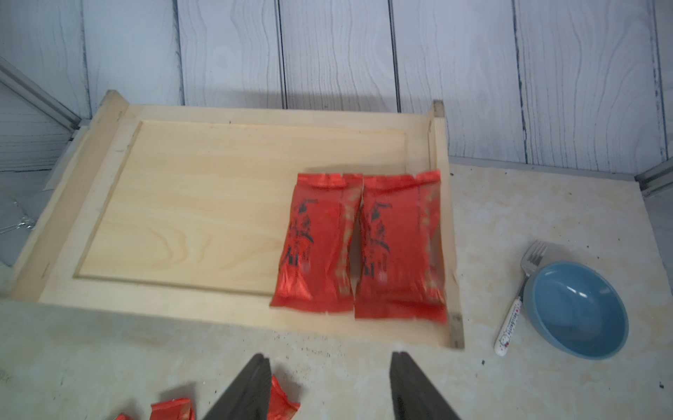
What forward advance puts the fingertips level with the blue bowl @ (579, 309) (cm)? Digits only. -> 19.4
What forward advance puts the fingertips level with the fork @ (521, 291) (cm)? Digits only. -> 22.0
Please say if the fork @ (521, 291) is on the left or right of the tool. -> right
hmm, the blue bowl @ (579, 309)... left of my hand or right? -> right
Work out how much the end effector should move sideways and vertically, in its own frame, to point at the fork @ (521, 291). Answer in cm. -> 28.8 to the right; 16.0 down
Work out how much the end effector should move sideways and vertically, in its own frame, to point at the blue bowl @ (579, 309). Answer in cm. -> 35.7 to the right; 16.9 down
